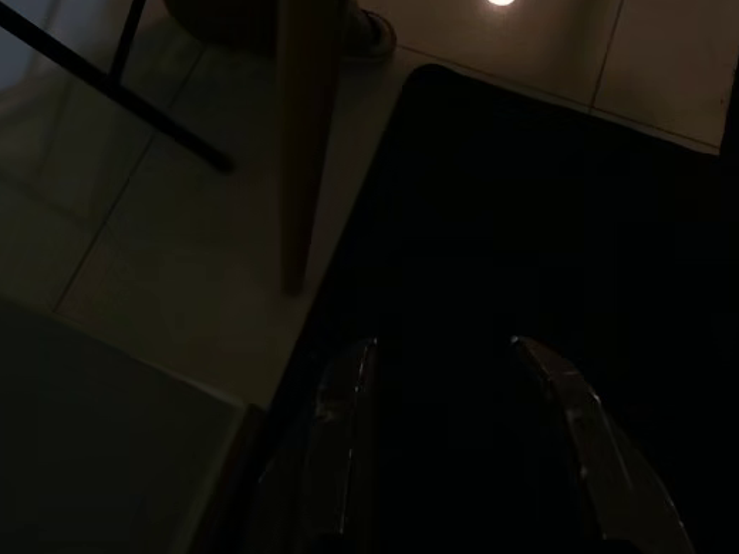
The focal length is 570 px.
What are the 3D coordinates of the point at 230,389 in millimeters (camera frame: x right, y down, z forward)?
(-183, 150, 766)

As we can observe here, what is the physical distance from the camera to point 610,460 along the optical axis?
7.2 cm

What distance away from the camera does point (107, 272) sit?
32.95 inches

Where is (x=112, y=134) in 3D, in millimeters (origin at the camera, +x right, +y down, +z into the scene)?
(-397, -221, 910)

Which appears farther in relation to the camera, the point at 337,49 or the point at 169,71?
the point at 169,71

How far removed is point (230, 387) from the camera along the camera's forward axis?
0.767 m

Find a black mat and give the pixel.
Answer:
[545, 203]

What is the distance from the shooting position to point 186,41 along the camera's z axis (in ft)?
3.146

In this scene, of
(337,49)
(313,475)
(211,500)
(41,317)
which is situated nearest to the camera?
(313,475)

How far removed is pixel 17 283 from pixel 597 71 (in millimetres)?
944

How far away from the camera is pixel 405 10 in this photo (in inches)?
38.24

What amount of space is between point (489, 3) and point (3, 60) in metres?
0.807

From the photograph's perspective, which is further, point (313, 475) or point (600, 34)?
point (600, 34)

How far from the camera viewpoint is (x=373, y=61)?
92.8 centimetres

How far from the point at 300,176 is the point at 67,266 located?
1.522 feet

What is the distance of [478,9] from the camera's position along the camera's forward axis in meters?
0.970

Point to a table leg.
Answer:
[309,107]

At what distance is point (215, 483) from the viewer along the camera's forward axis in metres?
0.617

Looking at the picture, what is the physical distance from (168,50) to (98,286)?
1.336 feet
